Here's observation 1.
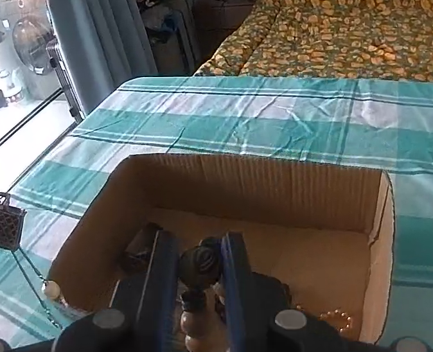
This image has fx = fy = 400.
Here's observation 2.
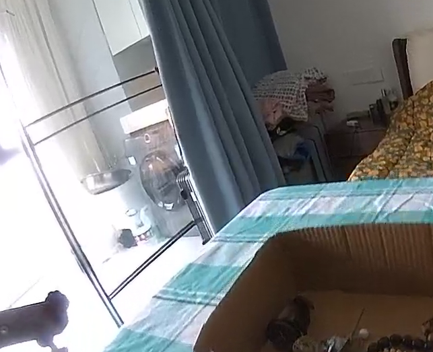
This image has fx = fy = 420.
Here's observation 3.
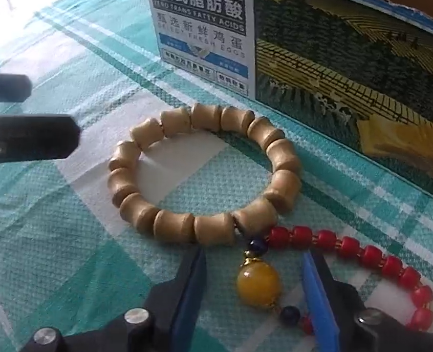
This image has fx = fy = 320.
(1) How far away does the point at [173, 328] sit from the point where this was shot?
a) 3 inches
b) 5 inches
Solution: a)
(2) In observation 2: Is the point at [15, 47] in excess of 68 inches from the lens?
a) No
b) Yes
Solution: b)
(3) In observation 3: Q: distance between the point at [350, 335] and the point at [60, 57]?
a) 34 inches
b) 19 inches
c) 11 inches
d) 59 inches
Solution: c)
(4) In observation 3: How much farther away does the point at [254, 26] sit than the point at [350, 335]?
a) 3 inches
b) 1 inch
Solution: a)
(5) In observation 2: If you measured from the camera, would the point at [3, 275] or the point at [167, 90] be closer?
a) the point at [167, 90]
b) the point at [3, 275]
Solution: a)
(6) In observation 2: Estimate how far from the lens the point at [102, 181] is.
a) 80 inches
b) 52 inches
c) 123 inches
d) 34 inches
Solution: c)
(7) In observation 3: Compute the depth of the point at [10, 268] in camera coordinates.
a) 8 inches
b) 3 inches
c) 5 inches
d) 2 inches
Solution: c)
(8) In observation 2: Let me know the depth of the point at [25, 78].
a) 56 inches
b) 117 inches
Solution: b)
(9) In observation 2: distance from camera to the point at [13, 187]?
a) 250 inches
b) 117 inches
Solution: b)
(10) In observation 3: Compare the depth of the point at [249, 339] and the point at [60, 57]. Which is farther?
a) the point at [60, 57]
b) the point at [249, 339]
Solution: a)
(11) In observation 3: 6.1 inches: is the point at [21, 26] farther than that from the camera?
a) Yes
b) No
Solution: a)
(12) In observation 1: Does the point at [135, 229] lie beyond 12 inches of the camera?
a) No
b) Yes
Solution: b)
